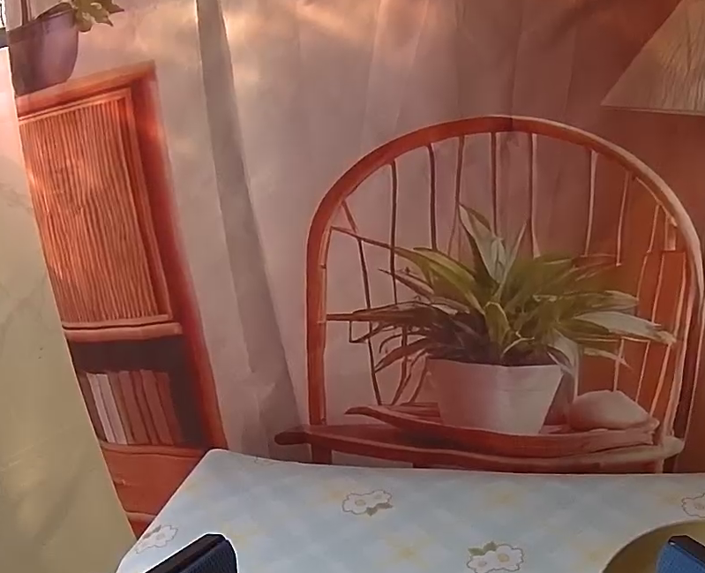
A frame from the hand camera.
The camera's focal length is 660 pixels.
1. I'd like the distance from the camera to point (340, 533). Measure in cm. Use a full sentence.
Point (340, 533) is at a depth of 48.2 cm.
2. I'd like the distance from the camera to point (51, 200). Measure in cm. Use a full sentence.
Point (51, 200) is at a depth of 63.2 cm.
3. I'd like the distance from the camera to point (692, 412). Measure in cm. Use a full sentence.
Point (692, 412) is at a depth of 57.5 cm.
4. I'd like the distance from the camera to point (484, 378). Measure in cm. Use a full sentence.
Point (484, 378) is at a depth of 60.5 cm.
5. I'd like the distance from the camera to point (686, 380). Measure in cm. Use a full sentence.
Point (686, 380) is at a depth of 56.4 cm.
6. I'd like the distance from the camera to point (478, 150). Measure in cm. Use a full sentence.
Point (478, 150) is at a depth of 53.3 cm.
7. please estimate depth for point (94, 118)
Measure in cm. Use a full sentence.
From the viewpoint of this photo, point (94, 118) is 58.9 cm away.
